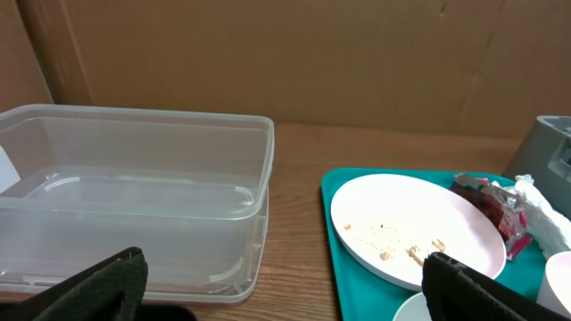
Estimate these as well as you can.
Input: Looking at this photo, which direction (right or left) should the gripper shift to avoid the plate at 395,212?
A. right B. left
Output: B
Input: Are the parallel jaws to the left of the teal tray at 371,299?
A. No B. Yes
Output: B
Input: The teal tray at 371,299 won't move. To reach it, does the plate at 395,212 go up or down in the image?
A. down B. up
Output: A
